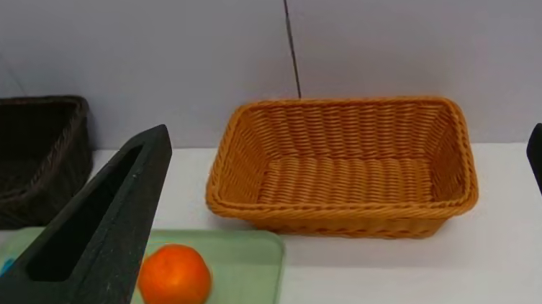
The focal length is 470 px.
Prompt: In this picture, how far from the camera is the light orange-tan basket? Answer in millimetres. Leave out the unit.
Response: 624

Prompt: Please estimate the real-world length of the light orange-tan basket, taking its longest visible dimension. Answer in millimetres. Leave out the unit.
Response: 288

